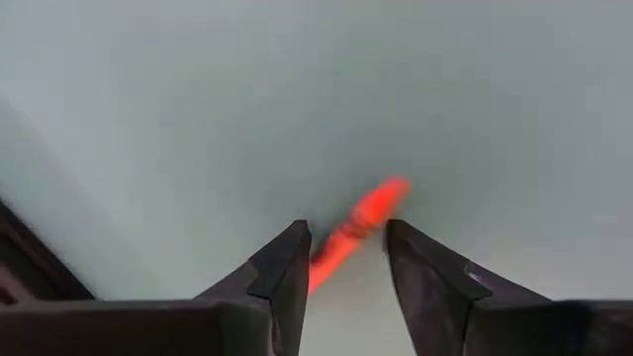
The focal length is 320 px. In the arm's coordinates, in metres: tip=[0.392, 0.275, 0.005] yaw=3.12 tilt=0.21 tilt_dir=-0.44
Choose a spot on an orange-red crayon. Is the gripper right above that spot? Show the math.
Orange-red crayon: at (358, 226)
Going straight down, the gripper lands at: (349, 237)
Gap right in the image ≈ 0.003 m
Gap up in the image ≈ 0.005 m
Image right, in the arm's axes = (cos(yaw), sin(yaw)) = (cos(3.12), sin(3.12)) = (-1.000, 0.022)
Image up, in the arm's axes = (-sin(yaw), cos(yaw)) = (-0.022, -1.000)
Move = gap right * image right + gap up * image up = 0.003 * (-1.000, 0.022) + 0.005 * (-0.022, -1.000) = (-0.003, -0.005) m
New position = tip + move = (0.392, 0.275) + (-0.003, -0.005) = (0.389, 0.270) m
Length of the move = sqrt((-0.003)^2 + (-0.005)^2) = 0.006 m
Lined up (within 0.02 m)? 0.006 < 0.02, so yes
